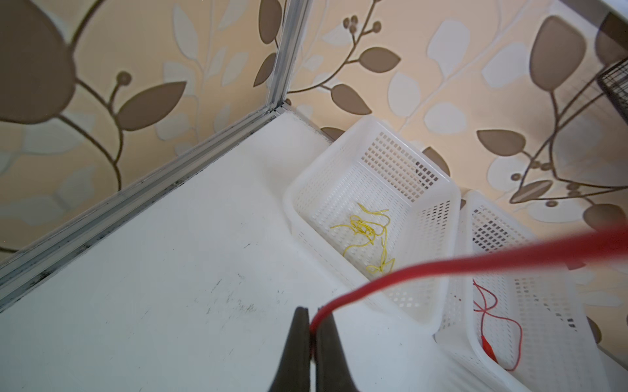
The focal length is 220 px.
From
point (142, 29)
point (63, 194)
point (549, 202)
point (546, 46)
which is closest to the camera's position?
point (142, 29)

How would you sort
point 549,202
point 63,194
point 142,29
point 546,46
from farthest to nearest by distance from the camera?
1. point 549,202
2. point 546,46
3. point 63,194
4. point 142,29

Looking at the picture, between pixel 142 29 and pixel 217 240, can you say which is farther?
pixel 217 240

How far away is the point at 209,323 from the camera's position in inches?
11.04

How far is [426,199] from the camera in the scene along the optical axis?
0.511 metres

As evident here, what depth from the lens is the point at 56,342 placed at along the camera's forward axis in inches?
8.85

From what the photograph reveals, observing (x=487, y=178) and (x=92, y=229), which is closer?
(x=92, y=229)

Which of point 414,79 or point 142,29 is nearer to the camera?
point 142,29

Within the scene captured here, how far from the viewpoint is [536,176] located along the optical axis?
0.436m

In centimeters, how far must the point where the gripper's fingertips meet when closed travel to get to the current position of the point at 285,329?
25.2

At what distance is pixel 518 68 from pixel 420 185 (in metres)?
0.248

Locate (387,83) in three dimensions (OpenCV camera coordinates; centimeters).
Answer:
(15.9, -22.6, 46.8)

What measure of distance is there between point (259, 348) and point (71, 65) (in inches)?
14.12

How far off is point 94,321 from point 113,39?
11.37 inches

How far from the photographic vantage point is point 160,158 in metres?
0.395

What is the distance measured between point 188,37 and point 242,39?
116 mm

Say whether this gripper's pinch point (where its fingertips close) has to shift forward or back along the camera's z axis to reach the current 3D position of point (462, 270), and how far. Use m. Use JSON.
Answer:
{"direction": "back", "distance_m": 0.041}

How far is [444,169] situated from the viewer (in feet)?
1.682

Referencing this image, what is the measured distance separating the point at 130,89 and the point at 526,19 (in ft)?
1.879

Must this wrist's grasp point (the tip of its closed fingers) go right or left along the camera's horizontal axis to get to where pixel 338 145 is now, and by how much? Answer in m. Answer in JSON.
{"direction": "right", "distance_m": 0.045}

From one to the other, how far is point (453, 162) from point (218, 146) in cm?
51.5

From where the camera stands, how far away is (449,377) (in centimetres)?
36.0

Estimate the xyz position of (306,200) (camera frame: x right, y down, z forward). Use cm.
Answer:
(-1.1, 0.7, 38.4)

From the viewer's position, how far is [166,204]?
1.101 feet

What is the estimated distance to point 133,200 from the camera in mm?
347

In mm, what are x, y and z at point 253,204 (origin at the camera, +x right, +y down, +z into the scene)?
(-106, 14, 391)

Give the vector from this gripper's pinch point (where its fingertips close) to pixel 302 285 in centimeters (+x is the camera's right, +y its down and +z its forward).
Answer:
(-1.6, 8.3, 25.5)
